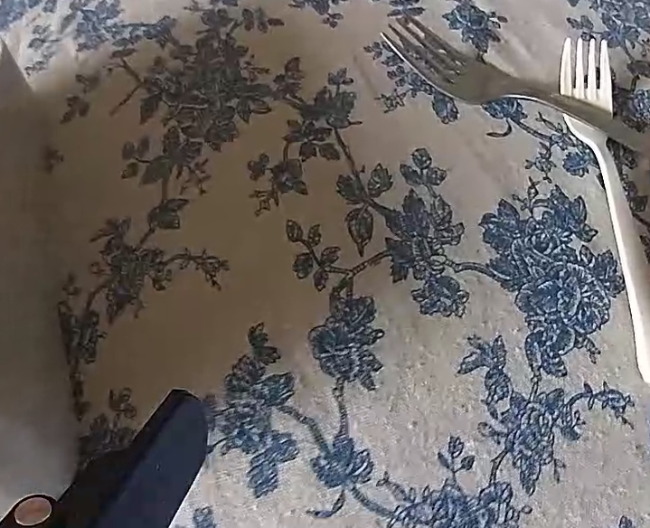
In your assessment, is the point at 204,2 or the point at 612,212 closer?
the point at 612,212

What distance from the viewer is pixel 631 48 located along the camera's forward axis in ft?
0.771

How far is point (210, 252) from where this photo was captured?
20.9 cm

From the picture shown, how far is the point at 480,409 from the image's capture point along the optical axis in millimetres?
169

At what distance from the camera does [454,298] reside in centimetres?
18.8

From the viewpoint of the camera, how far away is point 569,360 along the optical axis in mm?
172

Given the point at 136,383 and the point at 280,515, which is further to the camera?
the point at 136,383

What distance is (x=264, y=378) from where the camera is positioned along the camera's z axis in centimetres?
18.4

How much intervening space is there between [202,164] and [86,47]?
5.08 inches

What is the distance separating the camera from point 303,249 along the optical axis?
204 millimetres

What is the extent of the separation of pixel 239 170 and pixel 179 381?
0.088 meters

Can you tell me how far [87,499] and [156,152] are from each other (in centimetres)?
17.9

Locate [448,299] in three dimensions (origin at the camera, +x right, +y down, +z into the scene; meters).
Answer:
(0.042, 0.012, 0.188)

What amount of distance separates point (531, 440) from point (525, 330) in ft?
0.126

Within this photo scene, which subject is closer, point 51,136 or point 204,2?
point 51,136

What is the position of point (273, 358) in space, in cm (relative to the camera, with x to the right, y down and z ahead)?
(-1.8, 3.2, 18.6)

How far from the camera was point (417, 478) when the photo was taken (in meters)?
0.162

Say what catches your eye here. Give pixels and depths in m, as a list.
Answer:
- tray (8, 200): 0.186 m
